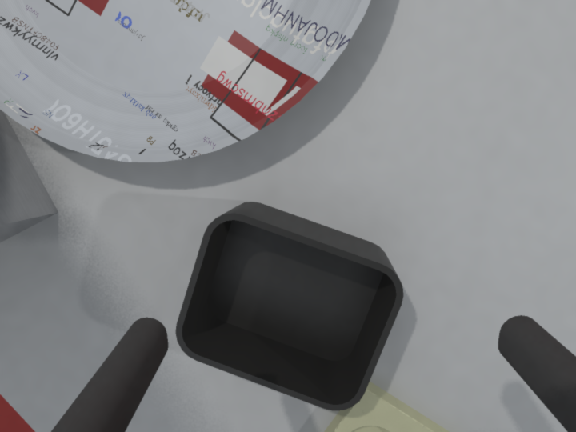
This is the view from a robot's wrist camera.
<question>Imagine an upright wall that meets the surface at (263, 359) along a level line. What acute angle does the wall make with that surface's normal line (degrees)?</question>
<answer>90</answer>
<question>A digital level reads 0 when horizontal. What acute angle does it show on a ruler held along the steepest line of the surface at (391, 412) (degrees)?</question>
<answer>1</answer>
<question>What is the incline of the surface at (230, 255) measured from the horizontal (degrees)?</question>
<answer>0</answer>
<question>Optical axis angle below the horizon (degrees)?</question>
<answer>79</answer>
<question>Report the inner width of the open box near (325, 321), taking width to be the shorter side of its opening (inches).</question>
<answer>3</answer>
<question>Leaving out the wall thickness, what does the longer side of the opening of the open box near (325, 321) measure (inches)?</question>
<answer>4</answer>
